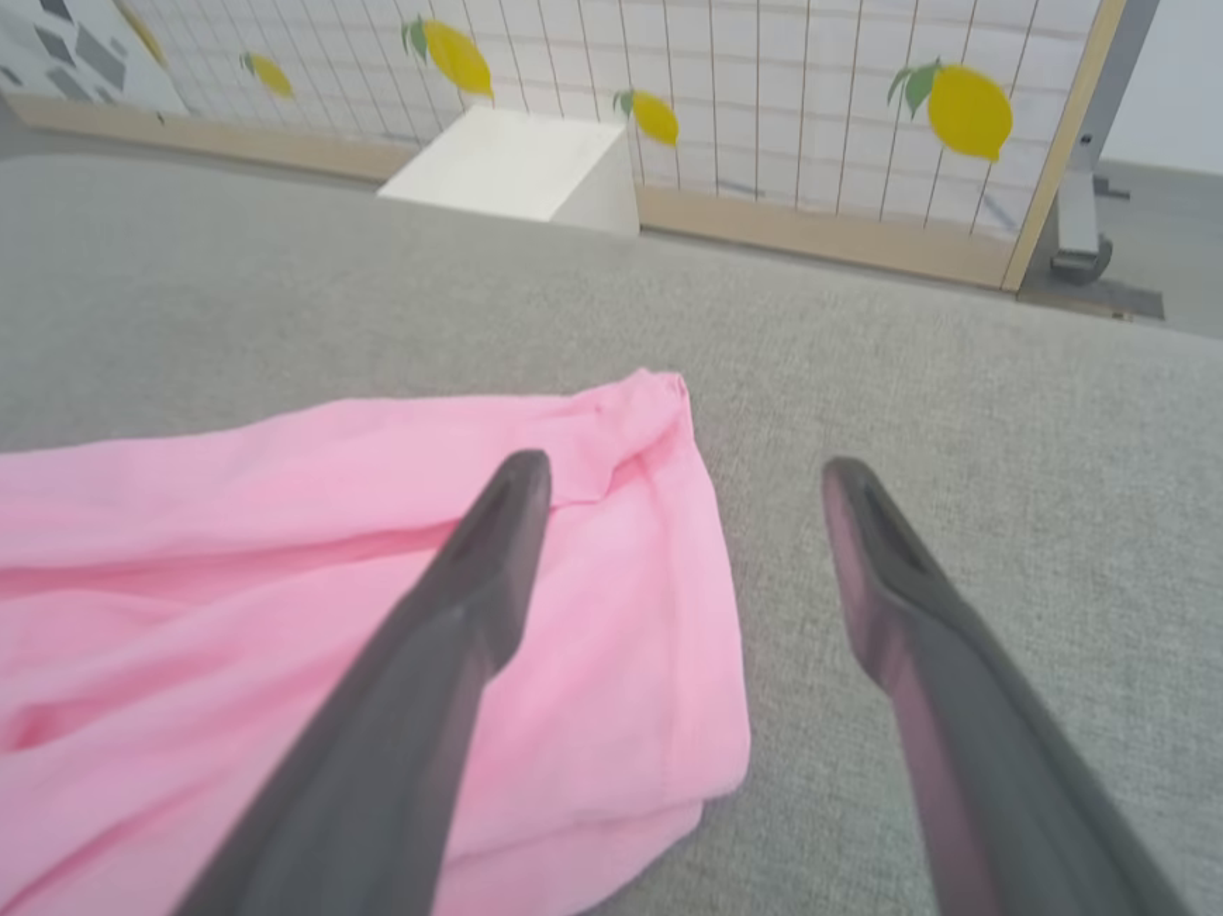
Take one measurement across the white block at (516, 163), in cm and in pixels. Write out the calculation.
True size: about 25.0 cm
Edge pixels: (422, 150), (632, 181)
Size in pixels = sqrt((632 - 422)^2 + (181 - 150)^2) = 212 px
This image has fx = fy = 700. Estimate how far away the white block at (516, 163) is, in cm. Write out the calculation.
Depth = focal length * true size / size in pixels = 700 * 25.0 / 212 = 82.5 cm
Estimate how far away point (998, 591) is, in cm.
19.0
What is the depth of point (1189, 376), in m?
0.24
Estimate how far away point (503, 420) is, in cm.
21.6
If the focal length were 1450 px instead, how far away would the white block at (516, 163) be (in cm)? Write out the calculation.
Depth = focal length * true size / size in pixels = 1450 * 25.0 / 212 = 171.0 cm
